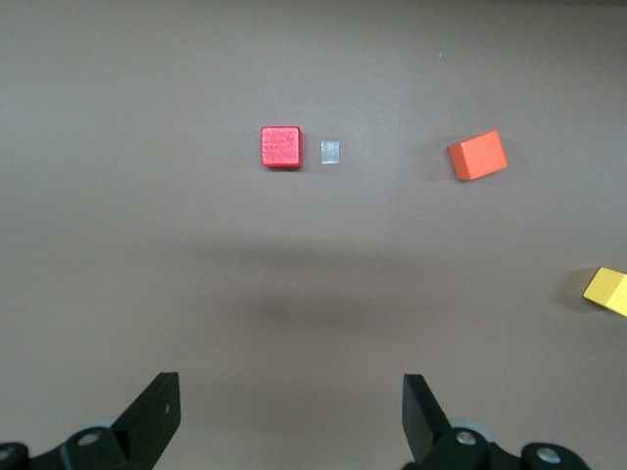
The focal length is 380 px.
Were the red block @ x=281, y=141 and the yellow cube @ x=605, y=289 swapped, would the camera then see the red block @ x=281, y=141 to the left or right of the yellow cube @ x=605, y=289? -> Right.
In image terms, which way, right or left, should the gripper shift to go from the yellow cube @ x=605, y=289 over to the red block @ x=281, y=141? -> Left.
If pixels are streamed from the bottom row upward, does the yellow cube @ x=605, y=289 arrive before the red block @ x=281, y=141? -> Yes.
